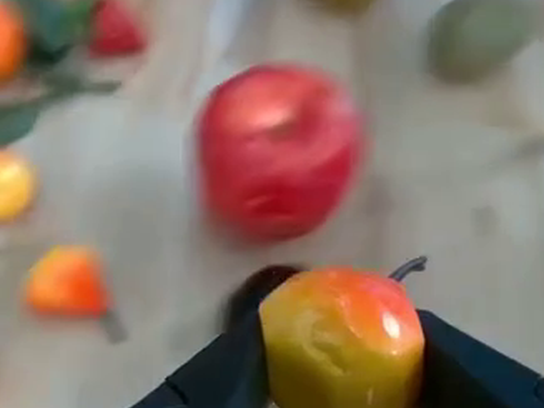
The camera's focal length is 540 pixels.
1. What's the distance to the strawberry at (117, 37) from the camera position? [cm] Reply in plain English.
The strawberry at (117, 37) appears at a camera distance of 29.6 cm.
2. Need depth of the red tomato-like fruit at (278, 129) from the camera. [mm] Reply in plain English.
The distance between the lens and the red tomato-like fruit at (278, 129) is 224 mm.
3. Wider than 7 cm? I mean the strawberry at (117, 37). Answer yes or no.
No.
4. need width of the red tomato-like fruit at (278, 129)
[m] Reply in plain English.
The red tomato-like fruit at (278, 129) measures 0.070 m across.
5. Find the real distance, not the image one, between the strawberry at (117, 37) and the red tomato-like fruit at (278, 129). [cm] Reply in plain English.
From the strawberry at (117, 37) to the red tomato-like fruit at (278, 129) it is 13.5 cm.
